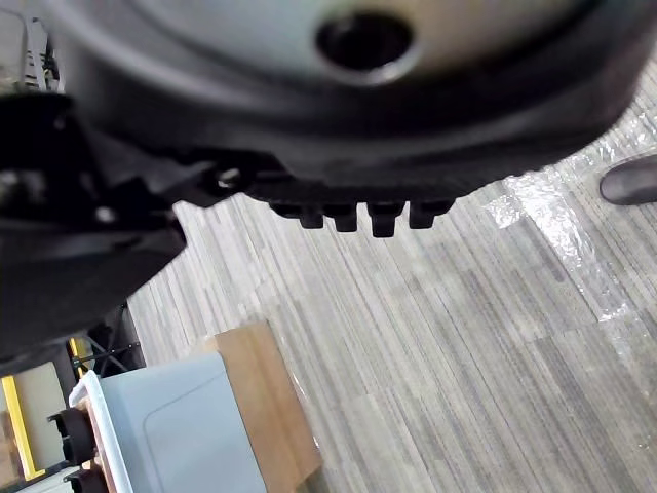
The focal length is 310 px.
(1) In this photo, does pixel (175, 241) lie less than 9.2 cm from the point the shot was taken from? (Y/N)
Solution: Y
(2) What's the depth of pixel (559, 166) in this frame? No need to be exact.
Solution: Around 57 cm
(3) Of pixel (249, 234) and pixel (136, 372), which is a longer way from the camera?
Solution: Pixel (249, 234)
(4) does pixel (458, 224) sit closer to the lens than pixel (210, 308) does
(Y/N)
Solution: Y
